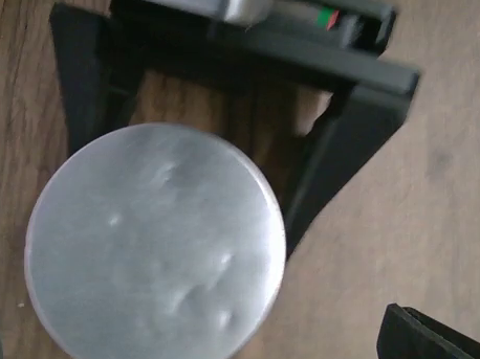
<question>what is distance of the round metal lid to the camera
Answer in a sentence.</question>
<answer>That's 0.130 m.</answer>
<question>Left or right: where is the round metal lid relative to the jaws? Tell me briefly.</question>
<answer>Left, as far as I can tell.</answer>
